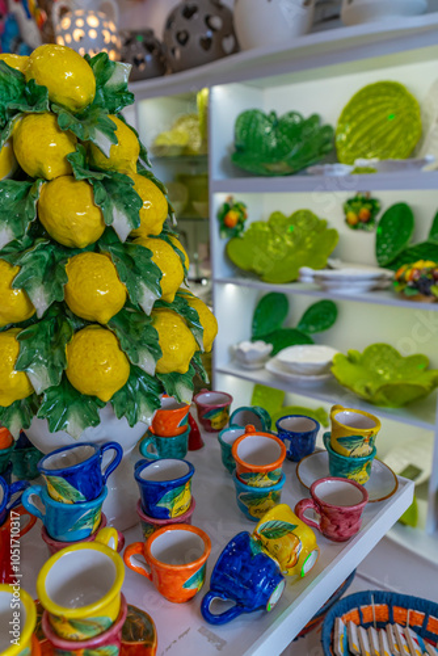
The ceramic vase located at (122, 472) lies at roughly 778 millimeters from the camera.
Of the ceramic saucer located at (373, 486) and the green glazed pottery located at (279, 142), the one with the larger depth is the green glazed pottery.
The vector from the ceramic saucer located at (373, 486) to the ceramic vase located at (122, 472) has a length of 294 millimeters.
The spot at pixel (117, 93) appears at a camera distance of 717 millimeters.
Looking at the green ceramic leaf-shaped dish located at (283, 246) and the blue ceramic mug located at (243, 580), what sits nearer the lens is the blue ceramic mug.
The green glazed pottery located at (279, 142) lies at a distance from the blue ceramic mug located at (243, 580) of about 1275 millimeters.
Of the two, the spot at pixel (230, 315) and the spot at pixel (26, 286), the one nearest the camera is the spot at pixel (26, 286).
